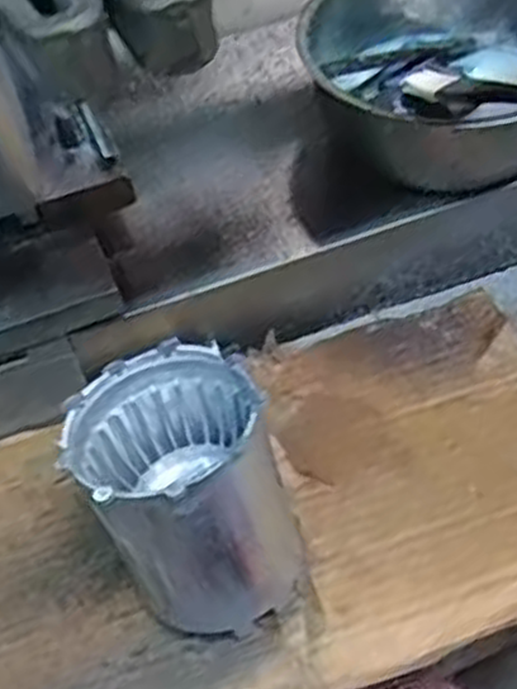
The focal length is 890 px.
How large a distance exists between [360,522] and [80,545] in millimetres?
159

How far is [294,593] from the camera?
18.59 inches

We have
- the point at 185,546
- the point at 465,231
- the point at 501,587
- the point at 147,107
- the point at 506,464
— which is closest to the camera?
the point at 185,546

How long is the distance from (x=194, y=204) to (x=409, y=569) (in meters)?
0.284

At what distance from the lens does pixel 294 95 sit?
0.647 meters

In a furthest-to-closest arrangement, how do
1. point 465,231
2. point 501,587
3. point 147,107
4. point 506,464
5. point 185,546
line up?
point 147,107 > point 465,231 > point 506,464 > point 501,587 > point 185,546

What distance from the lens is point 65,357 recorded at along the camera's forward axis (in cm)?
53.2

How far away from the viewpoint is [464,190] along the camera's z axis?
578 mm

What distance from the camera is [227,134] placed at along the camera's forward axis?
2.106ft

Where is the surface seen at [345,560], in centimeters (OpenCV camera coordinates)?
(4.7, 11.7, 48.0)

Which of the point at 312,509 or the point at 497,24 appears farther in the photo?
the point at 497,24

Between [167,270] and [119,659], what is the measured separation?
244 millimetres

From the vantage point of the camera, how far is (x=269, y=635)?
1.504ft

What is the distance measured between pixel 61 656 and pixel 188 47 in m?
0.321

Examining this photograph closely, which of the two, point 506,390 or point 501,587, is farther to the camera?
point 506,390

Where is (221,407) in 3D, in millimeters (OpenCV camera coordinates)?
(-19, 32, 460)

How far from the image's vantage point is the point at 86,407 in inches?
17.30

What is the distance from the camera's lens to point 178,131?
656 mm

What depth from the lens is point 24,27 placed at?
0.281m

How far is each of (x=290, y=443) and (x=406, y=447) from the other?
2.69 inches

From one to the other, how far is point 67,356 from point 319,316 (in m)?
0.180

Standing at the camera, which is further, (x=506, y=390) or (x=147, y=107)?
(x=147, y=107)

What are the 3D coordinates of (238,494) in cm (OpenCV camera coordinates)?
(-0.9, 7.3, 43.4)
